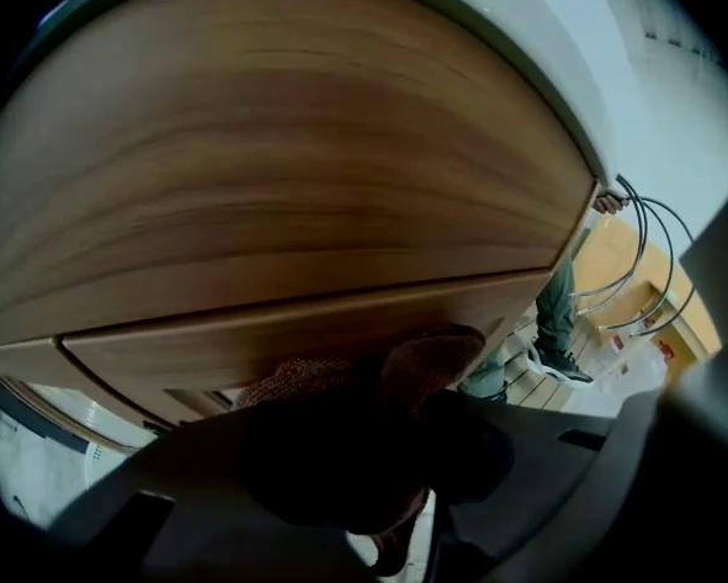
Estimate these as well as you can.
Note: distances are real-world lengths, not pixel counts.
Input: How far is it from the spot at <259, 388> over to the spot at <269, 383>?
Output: 0.7 cm.
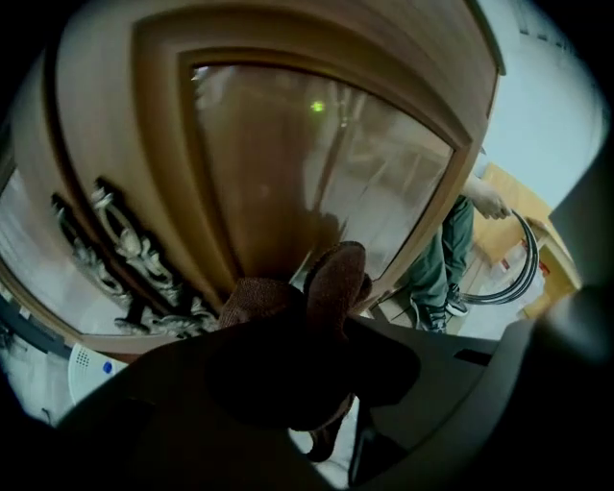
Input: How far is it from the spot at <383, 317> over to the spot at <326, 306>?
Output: 57.1 cm.
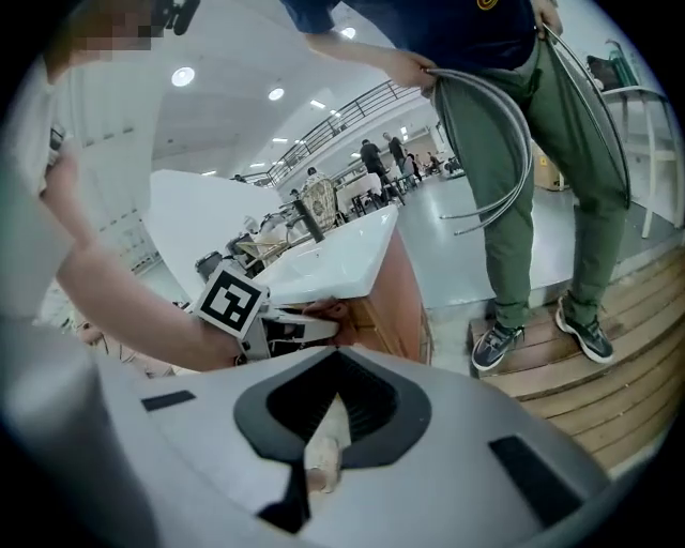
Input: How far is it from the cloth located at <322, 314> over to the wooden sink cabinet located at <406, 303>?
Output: 24.4 cm.
